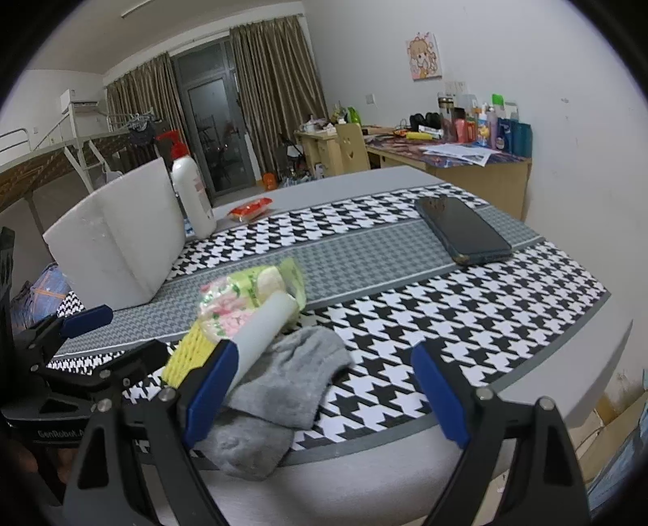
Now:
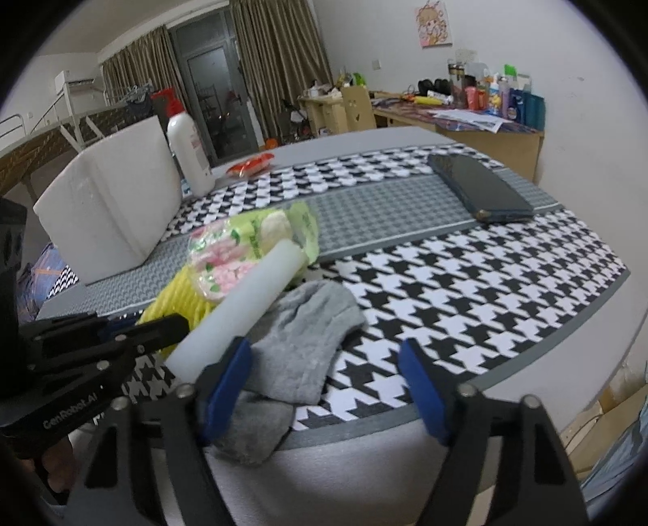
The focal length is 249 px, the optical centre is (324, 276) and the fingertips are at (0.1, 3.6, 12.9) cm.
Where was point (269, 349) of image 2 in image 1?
[271, 383]
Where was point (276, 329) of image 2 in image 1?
[276, 366]
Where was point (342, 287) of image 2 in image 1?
[332, 332]
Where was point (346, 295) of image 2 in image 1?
[335, 340]
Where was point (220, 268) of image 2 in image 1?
[225, 316]
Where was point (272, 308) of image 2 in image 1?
[271, 349]
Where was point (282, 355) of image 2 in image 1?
[281, 388]
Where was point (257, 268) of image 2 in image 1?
[256, 316]
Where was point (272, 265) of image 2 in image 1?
[268, 313]
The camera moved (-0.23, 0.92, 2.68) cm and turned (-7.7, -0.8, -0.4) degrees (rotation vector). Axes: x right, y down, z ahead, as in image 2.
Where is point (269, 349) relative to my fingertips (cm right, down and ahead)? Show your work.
Match in image 1: (271, 383)
Lens distortion: small
Corrected for the turn = (271, 383) rotated by (7.7, 0.8, 0.4) degrees = (276, 345)
Disparity in x = 276 - 269 = 7 px, too small to triangulate
Estimated depth ~ 12.1 cm
Right of the camera ~ -2.8 cm
Down from the camera ~ 3.7 cm
From the fingertips = (right, down, depth) - fingertips = (-2.8, 3.7, 12.1) - (0.1, 3.6, 12.9) = (-2.9, 0.1, -0.8) cm
If I closed now, would that point be between the fingertips? maybe
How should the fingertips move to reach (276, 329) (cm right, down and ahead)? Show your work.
Match in image 1: (276, 366)
Lens distortion: small
Corrected for the turn = (276, 366) rotated by (7.7, 0.8, 0.4) degrees = (281, 329)
Disparity in x = 281 - 276 = 5 px, too small to triangulate
Estimated depth ~ 13.3 cm
Right of the camera ~ -2.7 cm
Down from the camera ~ 2.9 cm
From the fingertips = (right, down, depth) - fingertips = (-2.7, 2.9, 13.3) - (0.1, 3.6, 12.9) = (-2.8, -0.7, 0.4) cm
If I closed now, would that point be between the fingertips? maybe
